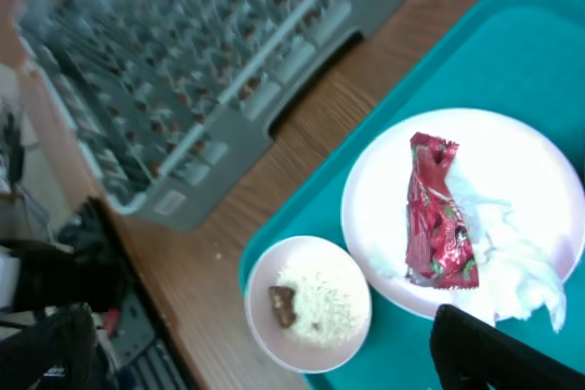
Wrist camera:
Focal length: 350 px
Could you work out how the white plate near (516,168) must move to reach the red wrapper near (441,261), in terms of the camera's left/right, up/down and forward/back? Answer in cm. Answer: Left: 7.2 cm; down: 7.2 cm; back: 2.0 cm.
From the teal tray near (518,64), in which camera directions and by how much does the white plate near (516,168) lie? Left/right, up/down, forward/back please. Answer in cm. Answer: Left: 2.0 cm; down: 9.4 cm; back: 2.4 cm.
